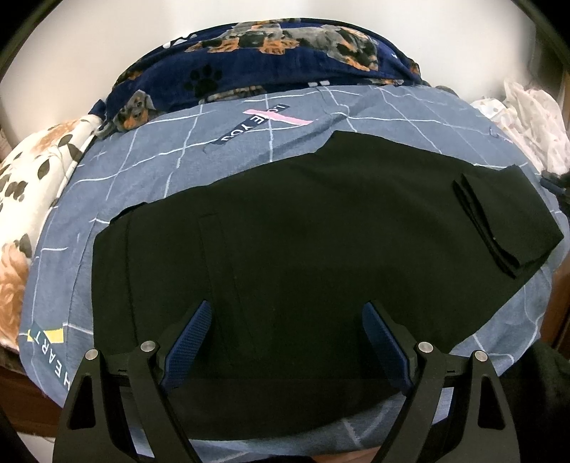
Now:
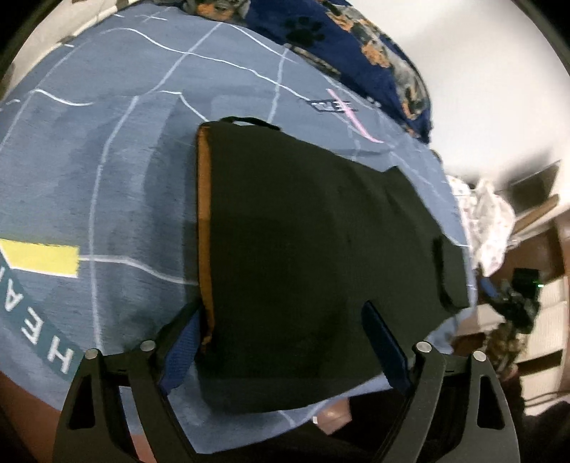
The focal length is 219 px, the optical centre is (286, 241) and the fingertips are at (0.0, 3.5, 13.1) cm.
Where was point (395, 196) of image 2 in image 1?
[331, 167]
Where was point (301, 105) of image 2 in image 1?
[208, 150]
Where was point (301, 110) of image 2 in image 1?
[207, 153]
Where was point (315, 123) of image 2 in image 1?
[223, 155]
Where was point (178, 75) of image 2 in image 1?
[110, 198]
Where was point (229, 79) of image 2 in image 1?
[140, 176]
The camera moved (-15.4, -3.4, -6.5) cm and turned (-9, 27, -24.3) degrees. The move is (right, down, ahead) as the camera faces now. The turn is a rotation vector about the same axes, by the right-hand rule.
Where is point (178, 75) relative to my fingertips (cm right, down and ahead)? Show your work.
Match in image 1: (110, 198)
Lens distortion: too large to triangulate
Estimated depth ≈ 14.3 cm
Right of the camera ≈ -10.1 cm
Down from the camera ≈ -15.6 cm
From the fingertips = (right, down, depth) - fingertips = (-10.1, -15.6, 14.3) - (0.0, 3.5, 13.1) = (-10.1, -19.1, 1.2) cm
Between the fingers? no
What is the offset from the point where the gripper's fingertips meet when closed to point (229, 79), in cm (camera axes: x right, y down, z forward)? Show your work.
Match in image 1: (140, 176)
Lens distortion: too large to triangulate
Estimated depth ≈ 17.7 cm
Right of the camera ≈ -5.9 cm
Down from the camera ≈ -16.9 cm
From the fingertips = (right, down, depth) - fingertips = (-5.9, -16.9, 17.7) - (0.0, 3.5, 13.1) = (-5.9, -20.4, 4.6) cm
Between the fingers? no
